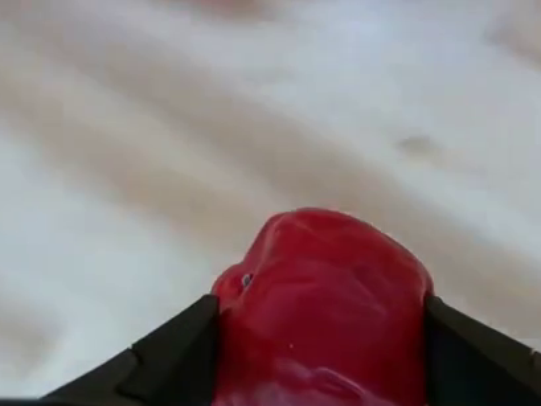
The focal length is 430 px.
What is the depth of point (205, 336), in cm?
8.5
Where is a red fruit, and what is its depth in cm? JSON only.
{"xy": [326, 288], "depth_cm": 9.0}
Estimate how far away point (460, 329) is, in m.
0.084
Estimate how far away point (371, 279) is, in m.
0.093
